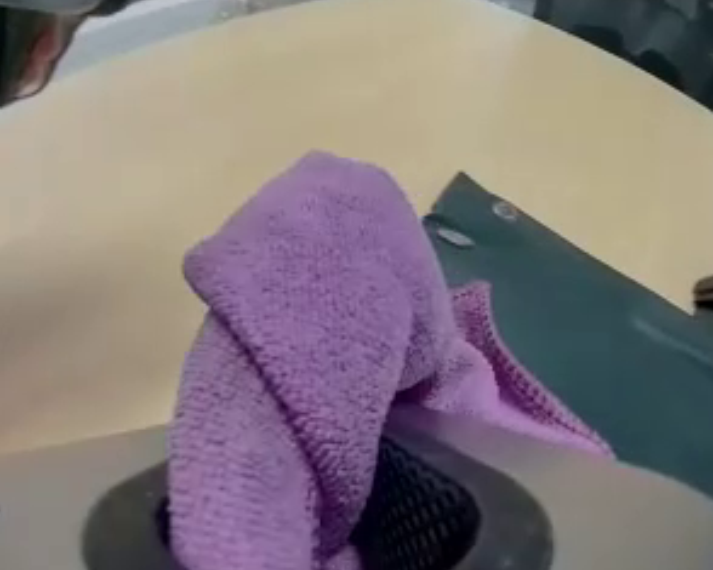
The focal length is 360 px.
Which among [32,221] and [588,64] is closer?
[32,221]

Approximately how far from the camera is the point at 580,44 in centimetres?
54.9

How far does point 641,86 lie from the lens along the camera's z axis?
1.569 ft

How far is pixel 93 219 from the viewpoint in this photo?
0.749ft

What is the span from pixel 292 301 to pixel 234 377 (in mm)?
19

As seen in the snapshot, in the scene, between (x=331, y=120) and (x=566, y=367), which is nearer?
(x=566, y=367)

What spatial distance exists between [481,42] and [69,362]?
0.62 metres

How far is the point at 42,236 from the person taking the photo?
8.48 inches

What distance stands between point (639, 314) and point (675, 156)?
31.2 cm

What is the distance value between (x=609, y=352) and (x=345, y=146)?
0.24m

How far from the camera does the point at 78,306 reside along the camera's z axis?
0.19 m

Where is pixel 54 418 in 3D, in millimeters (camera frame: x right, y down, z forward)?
(-159, 78, 161)

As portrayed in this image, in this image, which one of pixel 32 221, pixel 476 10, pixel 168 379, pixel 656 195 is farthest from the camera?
pixel 476 10

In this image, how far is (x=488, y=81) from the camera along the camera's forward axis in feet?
1.29

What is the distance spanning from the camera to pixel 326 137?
11.62 inches

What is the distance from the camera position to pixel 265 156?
27.6cm

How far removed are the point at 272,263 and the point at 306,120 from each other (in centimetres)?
27.6

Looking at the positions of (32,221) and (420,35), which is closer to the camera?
(32,221)

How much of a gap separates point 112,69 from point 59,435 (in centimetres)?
41.5

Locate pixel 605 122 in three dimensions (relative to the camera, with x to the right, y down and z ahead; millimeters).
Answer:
(308, -187, 374)

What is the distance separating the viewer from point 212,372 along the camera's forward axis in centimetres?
6.9

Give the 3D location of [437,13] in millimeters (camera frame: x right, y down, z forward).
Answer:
(151, -471, 531)

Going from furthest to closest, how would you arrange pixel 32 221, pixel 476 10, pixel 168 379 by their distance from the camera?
pixel 476 10, pixel 32 221, pixel 168 379
